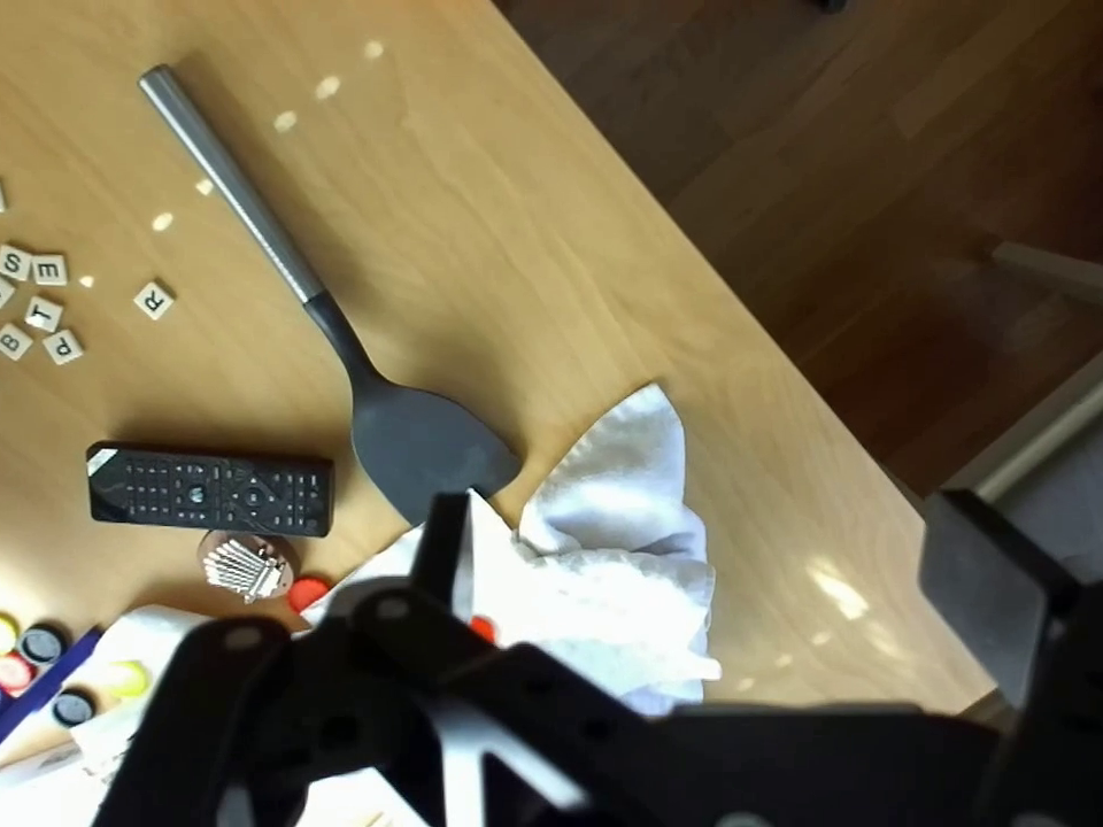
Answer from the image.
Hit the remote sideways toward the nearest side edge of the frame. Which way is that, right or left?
Left.

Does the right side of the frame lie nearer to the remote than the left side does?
No.

